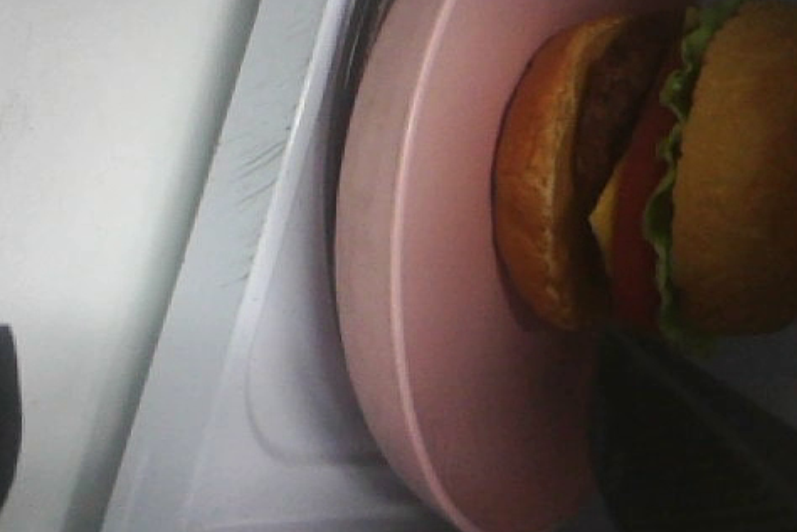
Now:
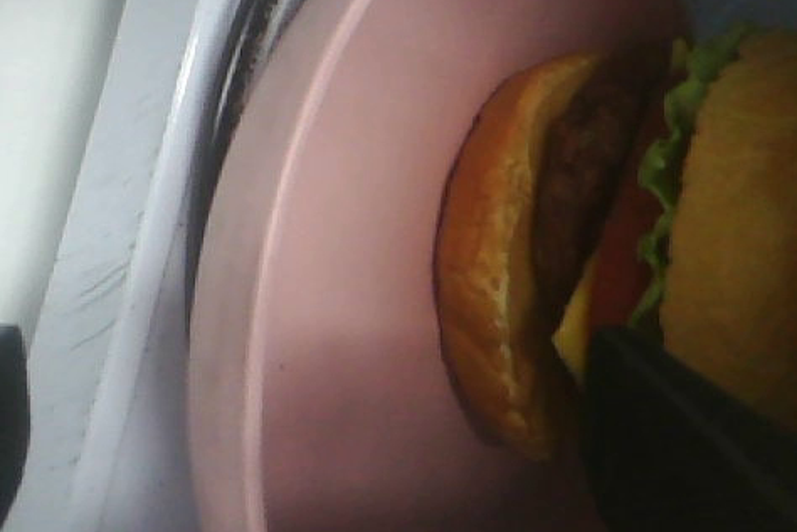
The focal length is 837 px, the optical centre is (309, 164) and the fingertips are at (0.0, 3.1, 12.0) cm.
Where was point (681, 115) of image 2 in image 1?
[693, 53]
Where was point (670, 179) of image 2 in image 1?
[684, 97]
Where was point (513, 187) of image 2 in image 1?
[562, 109]
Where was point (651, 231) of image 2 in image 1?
[668, 135]
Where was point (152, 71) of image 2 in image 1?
[300, 5]
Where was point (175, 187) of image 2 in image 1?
[318, 94]
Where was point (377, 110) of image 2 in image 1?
[458, 47]
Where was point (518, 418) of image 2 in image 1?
[553, 292]
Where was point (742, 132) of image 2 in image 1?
[738, 64]
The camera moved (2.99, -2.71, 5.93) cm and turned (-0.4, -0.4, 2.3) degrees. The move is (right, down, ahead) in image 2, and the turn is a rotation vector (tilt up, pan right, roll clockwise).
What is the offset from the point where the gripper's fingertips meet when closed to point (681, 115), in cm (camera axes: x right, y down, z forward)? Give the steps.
In image 1: (693, 53)
Lens distortion: small
With the camera's turn undone = (693, 53) rotated by (0.4, 0.4, -2.3) degrees = (696, 31)
Disparity in y = 31 - 115 = -84 px
Pixels from centre = 31 - 164 = -133 px
Depth = (focal length × move down - pixels from centre × move ahead) / disparity = (837 × (-2.71) - (-133) × 5.93) / (-84) = (-2268.27 - (-788.69)) / (-84) = -1479.58 / (-84) = 17.6 cm
Right of the camera = (x - centre x) × depth / focal length = (681 - 309) × 17.6 / 837 = 7.8 cm
Down from the camera = (y - centre y) × depth / focal length = (115 - 164) × 17.6 / 837 = -1.0 cm
Offset = (right, down, depth) - fingertips = (7.8, -1.0, 17.6) - (0.0, 3.1, 12.0) = (7.8, -4.1, 5.6) cm
Is that point where the fingertips would close? no
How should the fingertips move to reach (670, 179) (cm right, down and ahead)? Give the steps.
In image 1: (684, 97)
Lens distortion: small
With the camera's turn undone = (684, 97) rotated by (0.4, 0.4, -2.3) degrees = (688, 76)
Disparity in y = 76 - 179 = -103 px
Pixels from centre = 76 - 164 = -88 px
Depth = (focal length × move down - pixels from centre × move ahead) / disparity = (837 × (-2.71) - (-88) × 5.93) / (-103) = (-2268.27 - (-521.84)) / (-103) = -1746.43 / (-103) = 17.0 cm
Right of the camera = (x - centre x) × depth / focal length = (670 - 309) × 17.0 / 837 = 7.3 cm
Down from the camera = (y - centre y) × depth / focal length = (179 - 164) × 17.0 / 837 = 0.3 cm
Offset = (right, down, depth) - fingertips = (7.3, 0.3, 17.0) - (0.0, 3.1, 12.0) = (7.3, -2.8, 5.0) cm
Is that point where the fingertips would close? no
